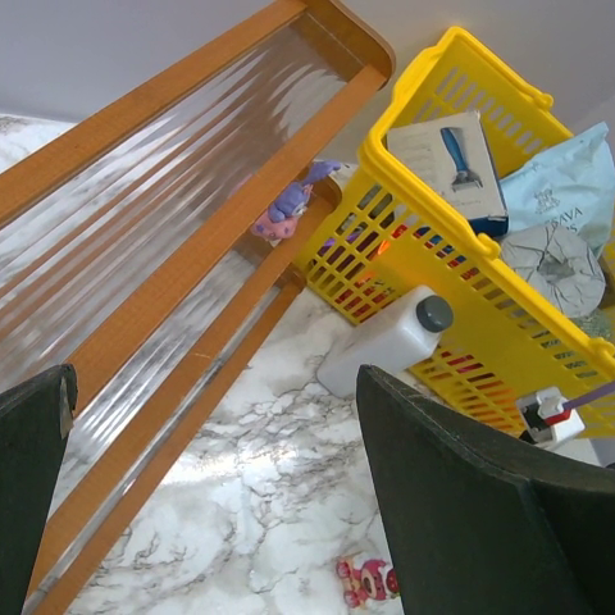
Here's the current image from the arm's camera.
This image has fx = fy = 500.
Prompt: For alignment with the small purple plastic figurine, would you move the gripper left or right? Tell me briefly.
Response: Confirmed: right.

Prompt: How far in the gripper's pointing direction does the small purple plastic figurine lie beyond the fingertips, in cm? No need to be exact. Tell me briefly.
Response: Still 26 centimeters.

